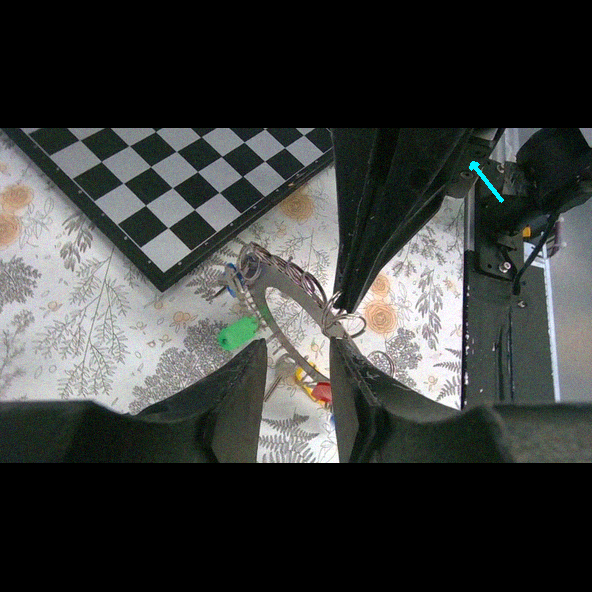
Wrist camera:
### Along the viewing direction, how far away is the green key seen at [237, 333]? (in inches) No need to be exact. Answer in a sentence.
That's 13 in.

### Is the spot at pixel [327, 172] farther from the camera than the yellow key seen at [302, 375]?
yep

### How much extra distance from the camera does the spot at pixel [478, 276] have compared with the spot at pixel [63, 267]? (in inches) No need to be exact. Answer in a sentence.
It's 4 in deeper.

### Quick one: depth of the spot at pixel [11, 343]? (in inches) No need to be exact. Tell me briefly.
About 12 in from the camera.

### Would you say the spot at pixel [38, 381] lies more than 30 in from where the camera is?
nope

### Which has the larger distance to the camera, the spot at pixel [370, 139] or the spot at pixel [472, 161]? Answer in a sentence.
The spot at pixel [472, 161] is more distant.

